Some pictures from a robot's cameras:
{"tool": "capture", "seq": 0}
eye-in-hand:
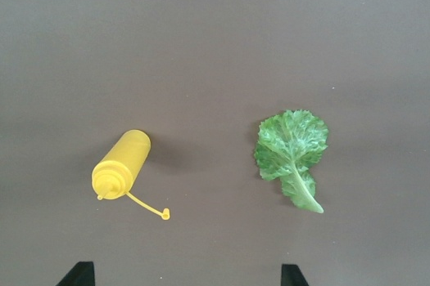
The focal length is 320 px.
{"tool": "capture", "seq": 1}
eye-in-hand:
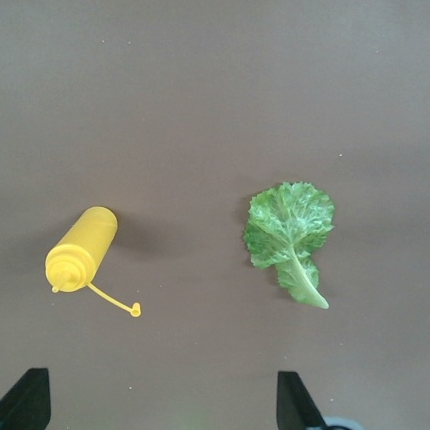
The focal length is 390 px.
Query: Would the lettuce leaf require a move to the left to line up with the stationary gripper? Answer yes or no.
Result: yes
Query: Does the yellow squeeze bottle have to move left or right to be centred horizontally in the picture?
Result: right
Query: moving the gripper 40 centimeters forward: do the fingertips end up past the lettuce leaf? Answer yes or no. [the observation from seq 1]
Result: yes
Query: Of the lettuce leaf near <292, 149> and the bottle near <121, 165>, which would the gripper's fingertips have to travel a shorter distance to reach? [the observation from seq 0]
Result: the bottle
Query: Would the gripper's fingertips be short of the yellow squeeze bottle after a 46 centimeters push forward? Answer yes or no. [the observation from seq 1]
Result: no
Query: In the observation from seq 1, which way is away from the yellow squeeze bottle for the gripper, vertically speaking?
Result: down
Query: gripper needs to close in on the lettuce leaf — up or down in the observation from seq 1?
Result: up
